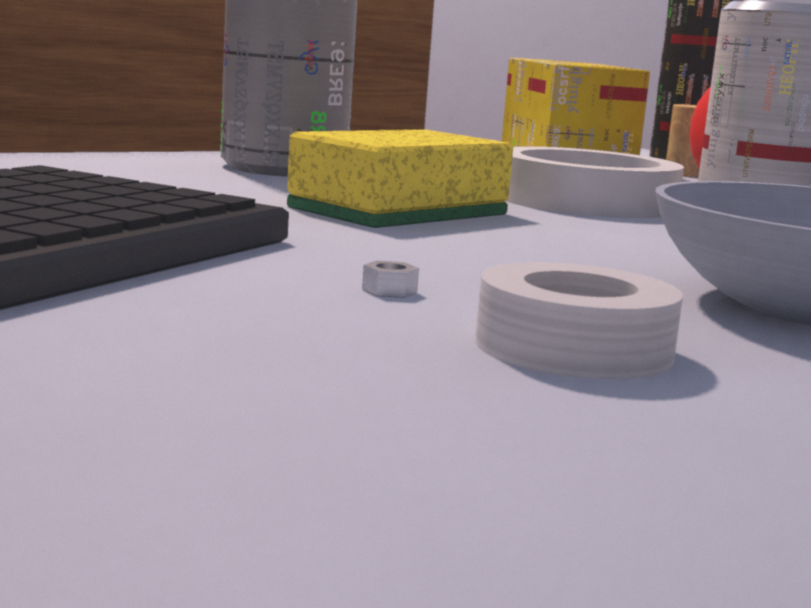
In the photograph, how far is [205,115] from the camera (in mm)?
1051

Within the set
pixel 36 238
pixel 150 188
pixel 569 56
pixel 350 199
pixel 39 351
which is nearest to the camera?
pixel 39 351

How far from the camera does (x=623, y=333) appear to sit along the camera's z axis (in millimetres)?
289

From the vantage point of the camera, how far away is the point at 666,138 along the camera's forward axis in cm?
82.3

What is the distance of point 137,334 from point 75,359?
27 millimetres

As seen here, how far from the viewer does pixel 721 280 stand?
0.368m

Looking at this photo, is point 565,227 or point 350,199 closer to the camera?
point 350,199

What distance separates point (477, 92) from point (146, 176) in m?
2.953

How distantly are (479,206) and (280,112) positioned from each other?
0.465 ft

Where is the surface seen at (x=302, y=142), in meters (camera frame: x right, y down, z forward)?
(-0.047, -0.074, 0.508)

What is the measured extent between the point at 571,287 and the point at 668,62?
53.6 centimetres

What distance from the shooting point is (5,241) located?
0.321m

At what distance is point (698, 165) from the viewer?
689 mm

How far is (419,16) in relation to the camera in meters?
1.174

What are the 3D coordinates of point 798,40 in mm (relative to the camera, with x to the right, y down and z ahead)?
(186, -125, 529)

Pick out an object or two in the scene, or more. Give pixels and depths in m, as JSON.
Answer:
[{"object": "nut", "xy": [390, 279], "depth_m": 0.361}, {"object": "sponge", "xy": [397, 176], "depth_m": 0.486}]

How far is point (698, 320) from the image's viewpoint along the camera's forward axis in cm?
36.2

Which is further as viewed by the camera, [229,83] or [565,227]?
[229,83]
